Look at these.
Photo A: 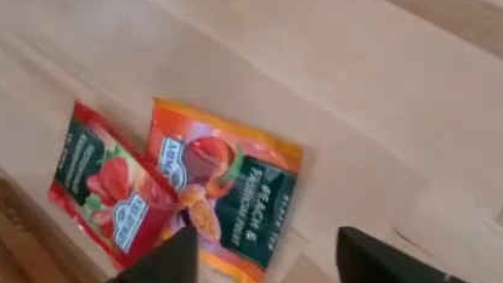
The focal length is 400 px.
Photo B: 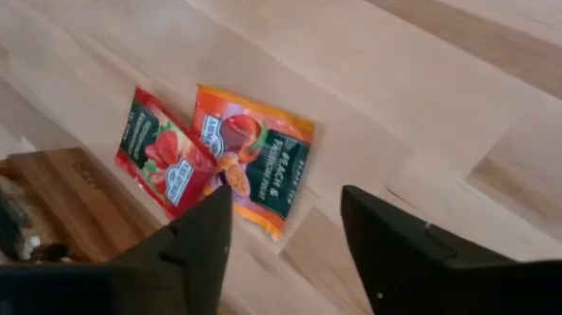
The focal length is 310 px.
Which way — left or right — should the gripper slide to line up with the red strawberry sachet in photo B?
left

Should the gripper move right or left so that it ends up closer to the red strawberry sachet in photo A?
left

